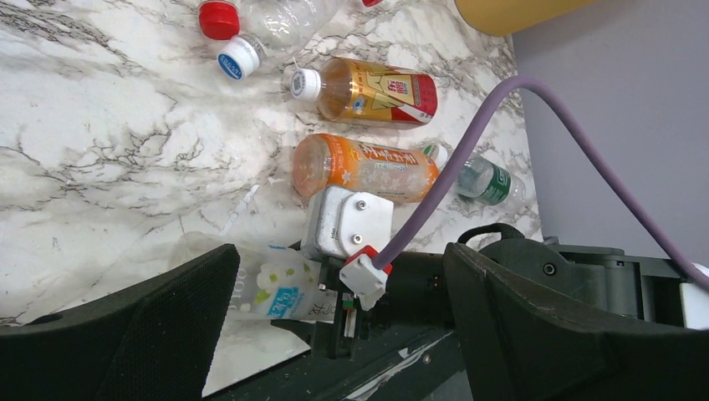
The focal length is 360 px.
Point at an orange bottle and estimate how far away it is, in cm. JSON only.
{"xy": [368, 93], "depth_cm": 37.3}
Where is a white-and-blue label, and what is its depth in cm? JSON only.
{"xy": [230, 67], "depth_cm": 31.0}
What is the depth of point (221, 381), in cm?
31.0
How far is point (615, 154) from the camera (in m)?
0.696
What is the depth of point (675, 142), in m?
0.629
